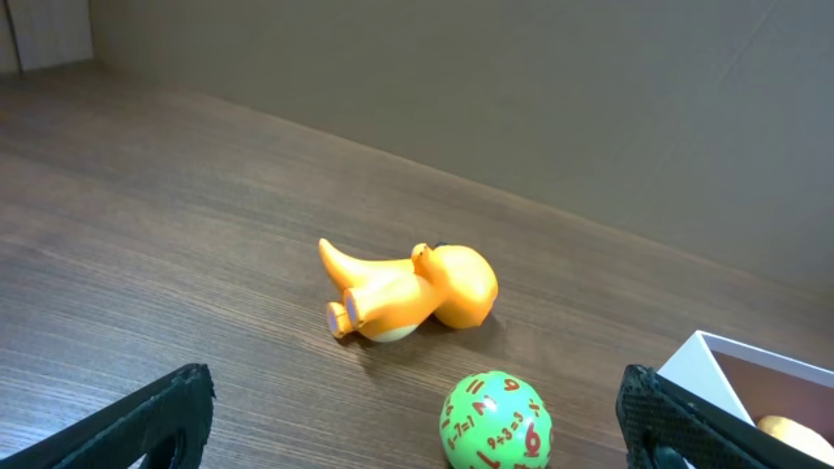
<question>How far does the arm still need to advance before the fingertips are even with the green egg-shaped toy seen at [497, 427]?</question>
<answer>3.4 inches in the pointing direction.</answer>
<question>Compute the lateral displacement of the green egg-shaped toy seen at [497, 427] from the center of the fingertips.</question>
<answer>Estimate: 1.7 inches right.</answer>
